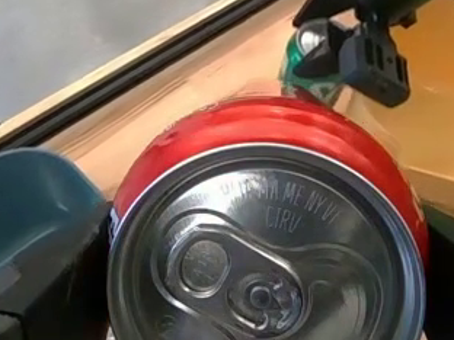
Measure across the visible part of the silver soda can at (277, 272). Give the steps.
Real size: about 5.1 cm
Endpoints: (109, 272), (422, 272)
Size in pixels = 422 - 109 = 313 px
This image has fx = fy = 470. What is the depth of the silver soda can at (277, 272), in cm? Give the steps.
Distance = focal length * real size / size in pixels = 470 * 5.1 / 313 = 7.7 cm
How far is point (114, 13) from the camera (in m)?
1.68
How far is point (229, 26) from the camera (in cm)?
57.6
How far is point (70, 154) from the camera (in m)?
0.48
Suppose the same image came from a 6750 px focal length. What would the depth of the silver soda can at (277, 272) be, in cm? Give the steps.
Distance = focal length * real size / size in pixels = 6750 * 5.1 / 313 = 110.0 cm
